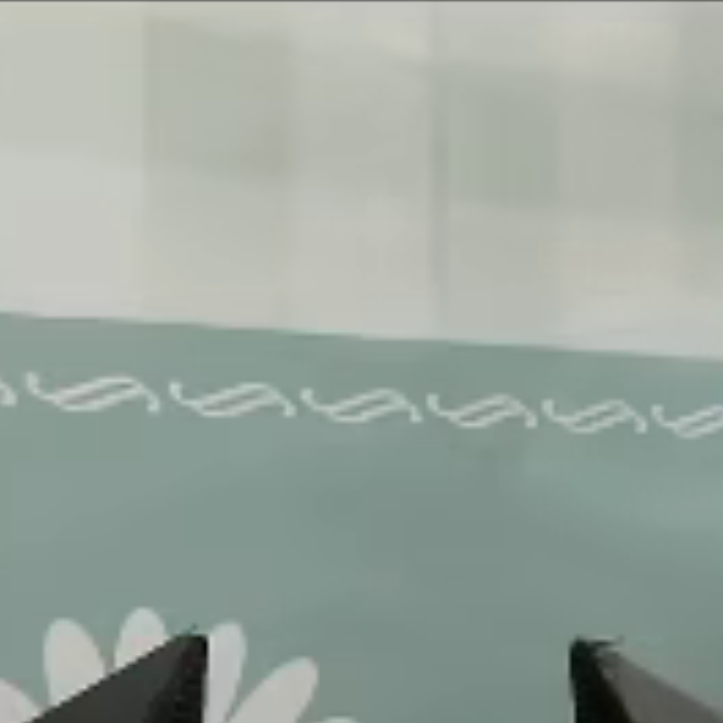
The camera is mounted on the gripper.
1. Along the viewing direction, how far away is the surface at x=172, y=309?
336 mm.
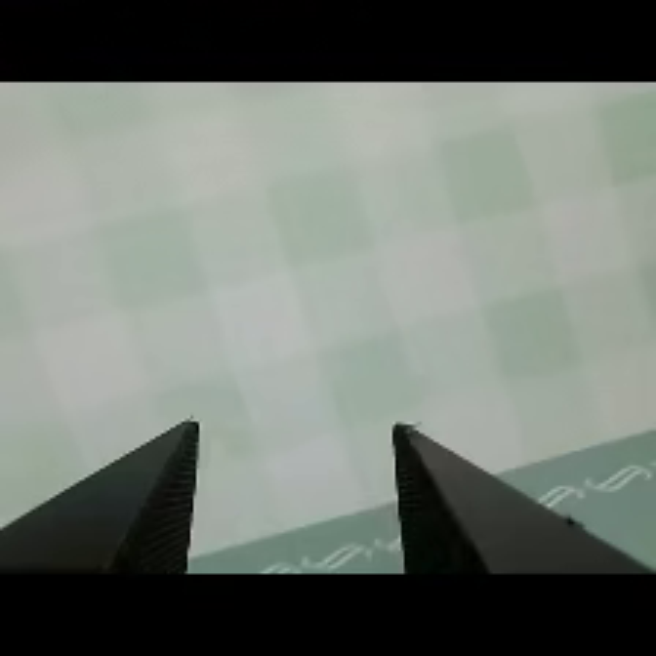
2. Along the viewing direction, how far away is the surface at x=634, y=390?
336 mm.
